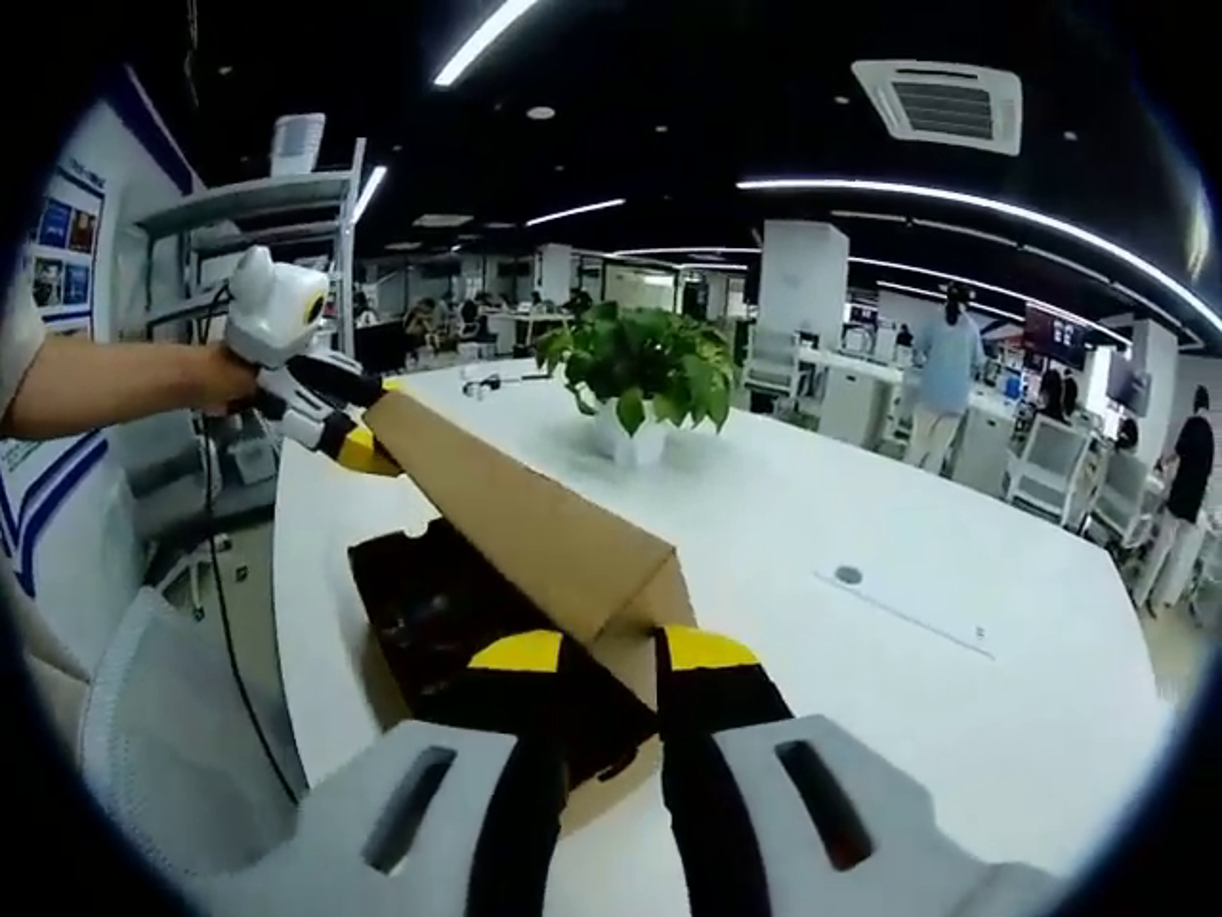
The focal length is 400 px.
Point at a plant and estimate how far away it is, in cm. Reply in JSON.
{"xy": [640, 373], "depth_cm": 65.4}
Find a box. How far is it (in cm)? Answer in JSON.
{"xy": [449, 612], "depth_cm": 33.5}
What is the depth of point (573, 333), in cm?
69.9
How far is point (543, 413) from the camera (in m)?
1.036
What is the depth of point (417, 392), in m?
1.220
